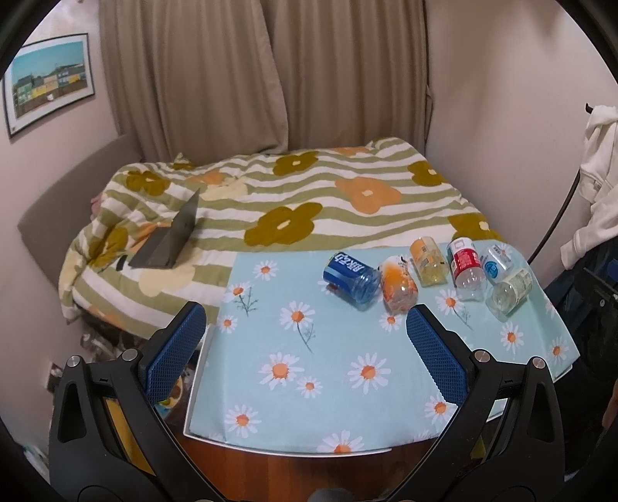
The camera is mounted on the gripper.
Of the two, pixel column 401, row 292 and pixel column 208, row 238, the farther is pixel column 208, row 238.
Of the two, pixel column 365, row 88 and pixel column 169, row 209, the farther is pixel column 365, row 88.
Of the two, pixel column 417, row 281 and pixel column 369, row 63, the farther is pixel column 369, row 63.
